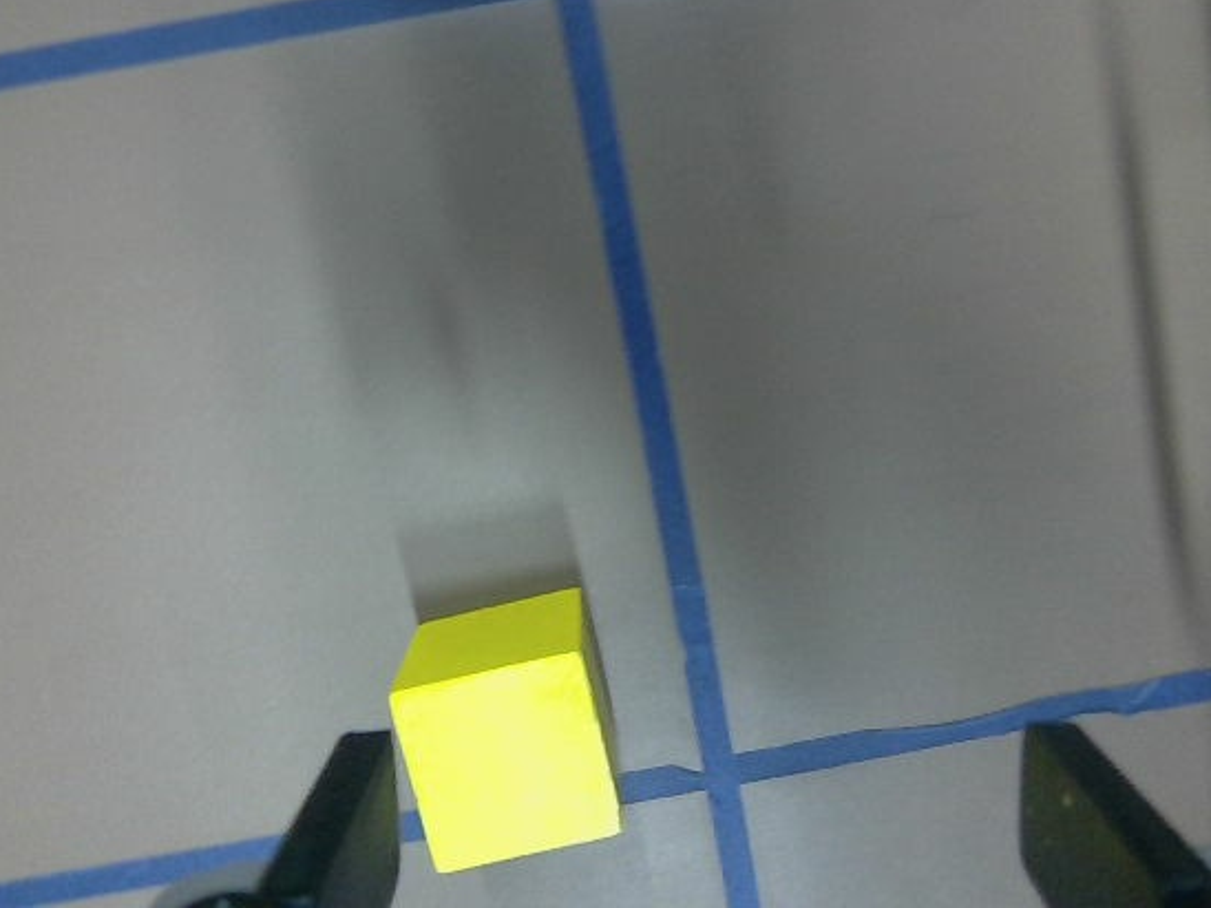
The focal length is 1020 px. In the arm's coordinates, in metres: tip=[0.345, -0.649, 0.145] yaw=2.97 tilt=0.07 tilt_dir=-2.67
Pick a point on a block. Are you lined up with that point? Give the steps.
Block: pixel (500, 714)
Where the gripper would land: (642, 540)
Gap right in the picture ≈ -0.040 m
Gap up in the picture ≈ -0.034 m
Picture right, in the arm's axes = (cos(yaw), sin(yaw)) = (cos(2.97), sin(2.97)) = (-0.985, 0.171)
Picture up, in the arm's axes = (-sin(yaw), cos(yaw)) = (-0.171, -0.985)
Move = gap right · picture right + gap up · picture up = -0.040 · (-0.985, 0.171) + (-0.034) · (-0.171, -0.985) = (0.045, 0.027) m
New position = tip + move = (0.345, -0.649) + (0.045, 0.027) = (0.390, -0.622) m
Length of the move = √(0.045² + 0.027²) = 0.052 m
Lined up (within 0.02 m)? 0.052 ≥ 0.02, so no
